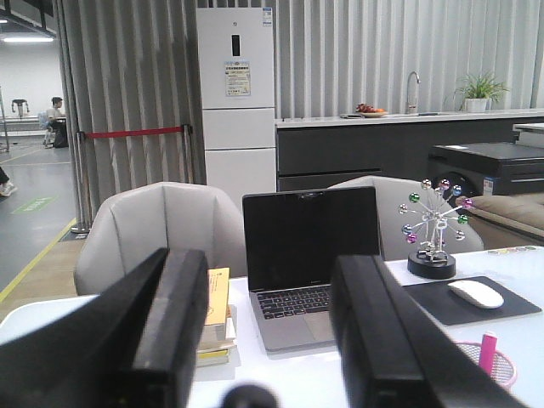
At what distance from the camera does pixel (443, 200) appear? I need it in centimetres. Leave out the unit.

119.8

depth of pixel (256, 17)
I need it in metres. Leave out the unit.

3.214

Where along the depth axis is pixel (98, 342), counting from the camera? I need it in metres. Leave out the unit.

0.071

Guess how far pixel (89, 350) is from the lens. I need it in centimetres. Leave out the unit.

6.9

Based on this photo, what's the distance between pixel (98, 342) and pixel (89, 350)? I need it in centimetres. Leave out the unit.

0.3

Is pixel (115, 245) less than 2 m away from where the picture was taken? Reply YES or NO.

YES

